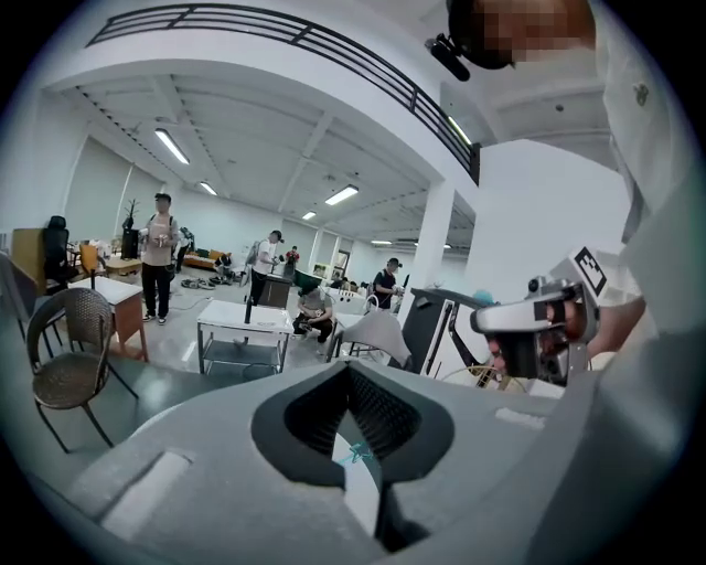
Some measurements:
Question: What distance is the white bench at <242, 320> from the camera at in centimetres? Number only.
Answer: 111

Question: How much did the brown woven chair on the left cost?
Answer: Can't tell from the photo.

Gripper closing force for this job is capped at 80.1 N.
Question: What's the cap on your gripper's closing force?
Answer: 80.1 N

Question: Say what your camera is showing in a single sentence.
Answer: A fisheye view past dark gripper jaws shows a large white room with several people, tables and chairs under a railed upper level.

Question: hey which is further back, the spot at <428, 147> or the spot at <282, 295>
Answer: spot at <282, 295>

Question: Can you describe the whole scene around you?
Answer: You're looking through a wide round lens into a bright, high-ceilinged room with white walls, ceiling lights and a balcony with a black railing. Several people are standing or crouching among tables and chairs, and someone in a pale top is close by on the right next to a handheld device. Your own black, textured gripper jaws fill the lower middle of the view.

Question: what depth is the spot at <275, 296> at
Use centimetres. Number only.
Answer: 328

Question: What's the range from the camera to the spot at <444, 181> in centimetres? Number only.
Answer: 172

